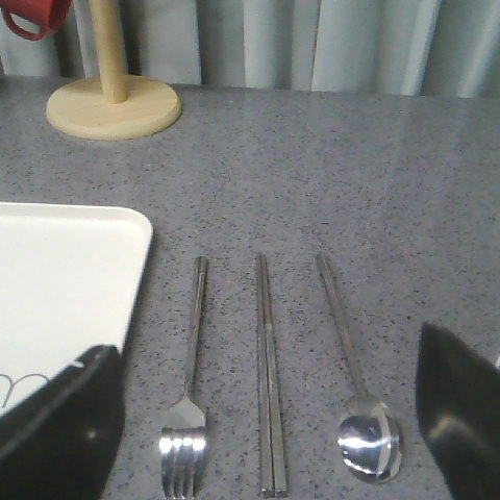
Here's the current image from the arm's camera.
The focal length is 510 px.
(1) How does the arm need to move the fingertips, in the gripper frame, to reach the fork near column 181, row 445? Measure in cm.
Solution: 4.8 left, 13.4 down, 12.5 forward
(2) Along the gripper's pointing direction, would the spoon near column 369, row 440 lie beyond a 30 centimeters advance? (Y/N)
Solution: N
(3) Where's the spoon near column 369, row 440 relative to the claw, left or right?
Solution: right
